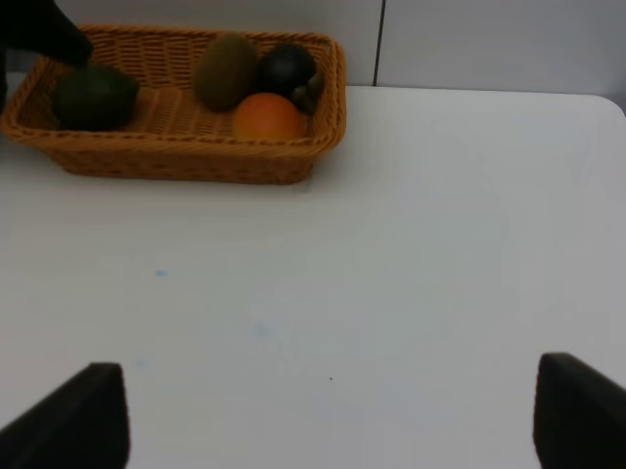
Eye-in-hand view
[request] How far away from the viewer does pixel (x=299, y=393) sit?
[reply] 44.7 cm.
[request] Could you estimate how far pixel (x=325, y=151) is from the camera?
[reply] 55.4 cm.
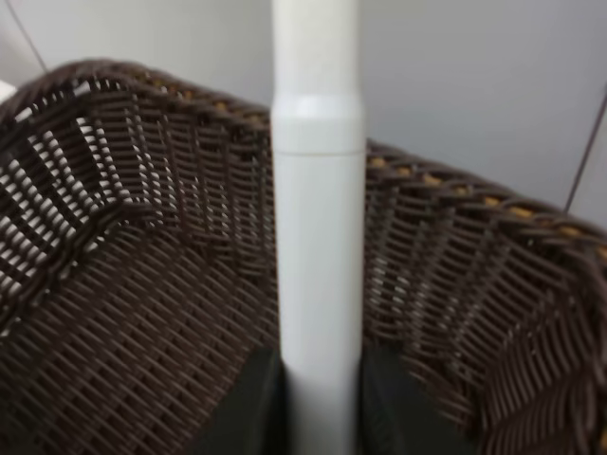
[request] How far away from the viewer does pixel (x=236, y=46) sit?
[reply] 35.6 cm.
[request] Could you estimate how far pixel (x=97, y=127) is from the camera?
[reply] 30.2 cm.
